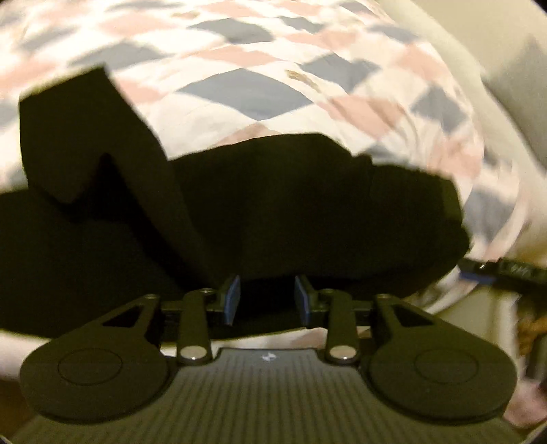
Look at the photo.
Operator: Find the distance between the spot at pixel [96, 41] and the camera. (Unit: millimeters) Reply in plain English.
Robot: The spot at pixel [96, 41] has a depth from the camera of 339 mm.
Operator: How much farther into the scene does the spot at pixel [350, 56] lie than the spot at pixel [354, 397], in millimeters? Reply in plain English.
Robot: Compared with the spot at pixel [354, 397], the spot at pixel [350, 56] is farther from the lens by 464 mm.
Operator: Which sits further from the lens, the spot at pixel [439, 69] or the spot at pixel [119, 71]? Reply in plain English.
Robot: Of the spot at pixel [119, 71] and the spot at pixel [439, 69], the more distant from the viewpoint is the spot at pixel [439, 69].
